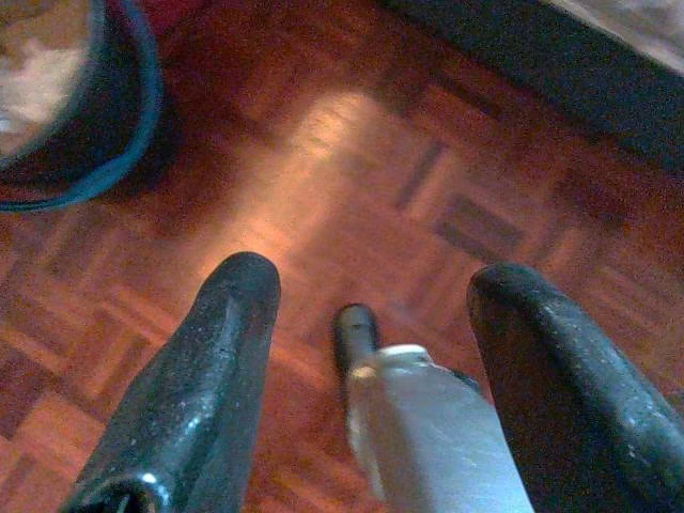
estimated depth of point 460,168	67.9 centimetres
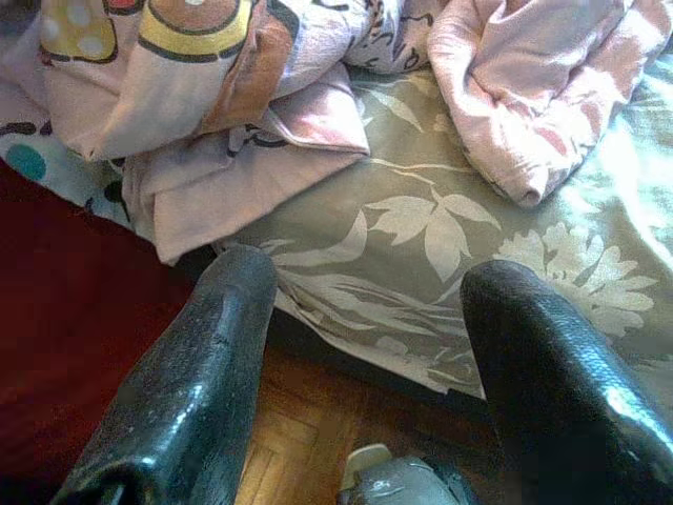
estimated depth of point 413,486	24.6 centimetres
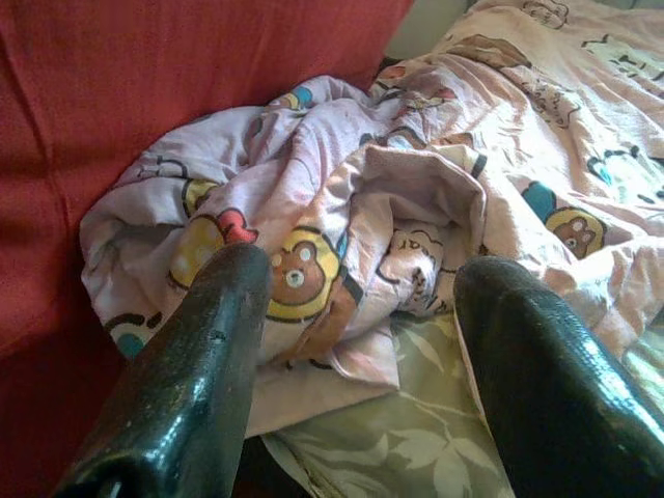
estimated depth of point 64,317	39.0 centimetres
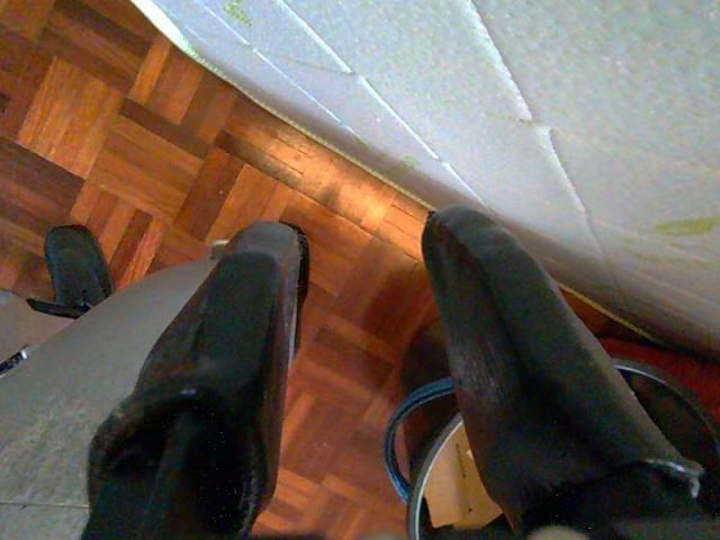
estimated depth of point 414,309	66.2 centimetres
